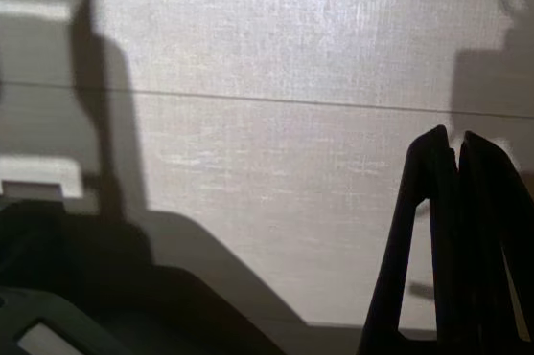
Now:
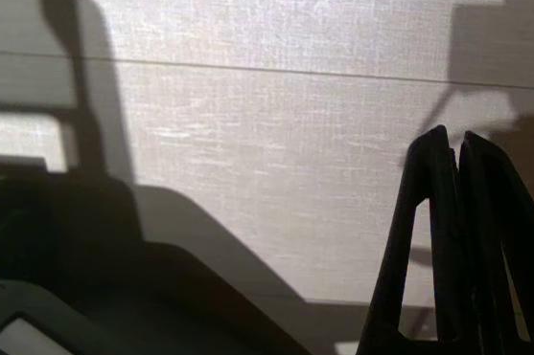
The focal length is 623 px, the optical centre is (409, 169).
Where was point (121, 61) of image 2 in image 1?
[138, 92]
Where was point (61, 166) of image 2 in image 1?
[77, 192]
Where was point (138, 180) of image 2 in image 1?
[150, 205]
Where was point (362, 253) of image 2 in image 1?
[363, 276]
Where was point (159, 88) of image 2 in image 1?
[173, 117]
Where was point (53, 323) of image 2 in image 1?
[71, 330]
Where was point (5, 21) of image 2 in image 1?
[30, 55]
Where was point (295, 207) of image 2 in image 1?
[299, 231]
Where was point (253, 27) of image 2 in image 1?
[262, 60]
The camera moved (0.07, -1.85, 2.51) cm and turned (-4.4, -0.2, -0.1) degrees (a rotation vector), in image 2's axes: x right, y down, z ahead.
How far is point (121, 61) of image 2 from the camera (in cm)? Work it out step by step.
In image 1: (138, 92)
Lens distortion: small
Without the rotation = (138, 92) rotated by (4.4, 0.2, 0.1) degrees = (137, 43)
Disparity in y = 43 - 61 = -18 px
Pixels from centre = 43 - 169 = -126 px
Depth = (focal length * move down - pixels from centre * move ahead) / disparity = (623 * (-1.85) - (-126) * 2.51) / (-18) = (-1152.55 - (-316.26)) / (-18) = -836.29 / (-18) = 46.5 cm
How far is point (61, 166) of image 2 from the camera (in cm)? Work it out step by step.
In image 1: (77, 192)
Lens distortion: small
Without the rotation = (77, 192) rotated by (4.4, 0.2, 0.1) degrees = (80, 144)
Disparity in y = 144 - 166 = -22 px
Pixels from centre = 144 - 169 = -25 px
Depth = (focal length * move down - pixels from centre * move ahead) / disparity = (623 * (-1.85) - (-25) * 2.51) / (-22) = (-1152.55 - (-62.75)) / (-22) = -1089.8 / (-22) = 49.5 cm
